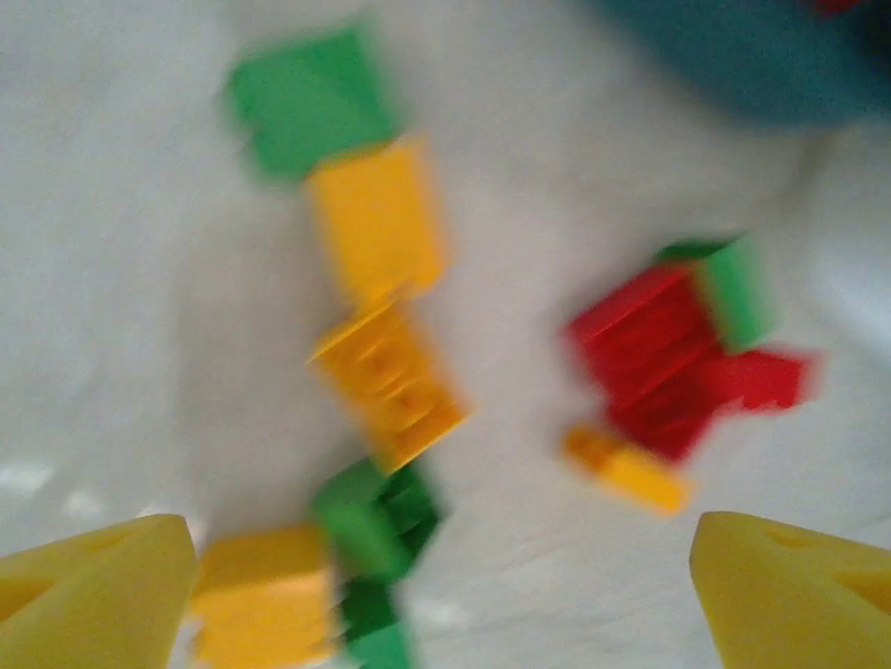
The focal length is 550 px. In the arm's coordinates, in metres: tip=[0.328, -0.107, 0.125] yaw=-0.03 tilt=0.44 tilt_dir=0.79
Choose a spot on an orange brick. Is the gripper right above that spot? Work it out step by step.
Orange brick: at (391, 383)
Going straight down, the gripper lands at: (356, 412)
Error right in the image ≈ 0.011 m
Error up in the image ≈ 0.008 m
Image right, in the arm's axes = (cos(yaw), sin(yaw)) = (cos(-0.03), sin(-0.03)) = (1.000, -0.030)
Image up, in the arm's axes = (-sin(yaw), cos(yaw)) = (0.030, 1.000)
Move = error right × image right + error up × image up = 0.011 × (1.000, -0.030) + 0.008 × (0.030, 1.000) = (0.011, 0.008) m
New position = tip + move = (0.328, -0.107) + (0.011, 0.008) = (0.339, -0.099) m
Length of the move = √(0.011² + 0.008²) = 0.014 m
Lined up (within 0.02 m)? 0.014 < 0.02, so yes
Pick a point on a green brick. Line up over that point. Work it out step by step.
Green brick: at (377, 523)
Going straight down, the gripper lands at: (356, 412)
Error right in the image ≈ 0.004 m
Error up in the image ≈ -0.034 m
Image right, in the arm's axes = (cos(yaw), sin(yaw)) = (cos(-0.03), sin(-0.03)) = (1.000, -0.030)
Image up, in the arm's axes = (-sin(yaw), cos(yaw)) = (0.030, 1.000)
Move = error right × image right + error up × image up = 0.004 × (1.000, -0.030) + (-0.034) × (0.030, 1.000) = (0.003, -0.034) m
New position = tip + move = (0.328, -0.107) + (0.003, -0.034) = (0.331, -0.141) m
Length of the move = √(0.003² + (-0.034)²) = 0.034 m
Lined up to begin with (within 0.02 m)? 0.034 ≥ 0.02, so no
